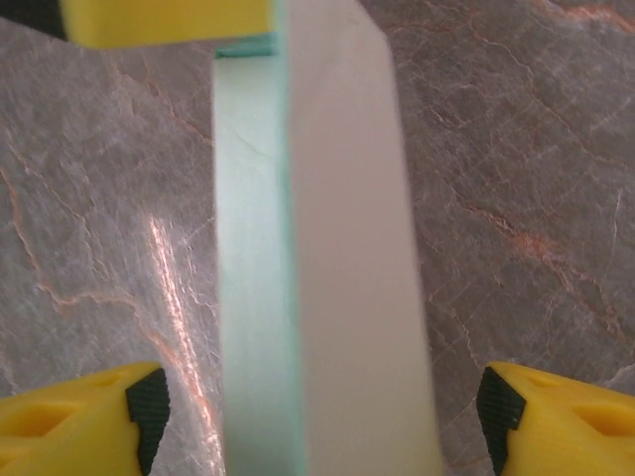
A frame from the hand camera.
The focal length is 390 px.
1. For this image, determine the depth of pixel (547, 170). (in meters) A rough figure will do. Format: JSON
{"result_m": 0.17}
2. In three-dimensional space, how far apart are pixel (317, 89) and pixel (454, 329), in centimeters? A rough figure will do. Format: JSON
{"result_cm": 14}
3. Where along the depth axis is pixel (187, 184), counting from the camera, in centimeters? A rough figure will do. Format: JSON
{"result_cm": 20}
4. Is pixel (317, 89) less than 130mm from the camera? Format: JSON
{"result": true}
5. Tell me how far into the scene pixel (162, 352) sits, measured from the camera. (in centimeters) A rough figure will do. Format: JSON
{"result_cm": 19}
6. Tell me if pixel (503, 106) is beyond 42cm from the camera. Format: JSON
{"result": false}
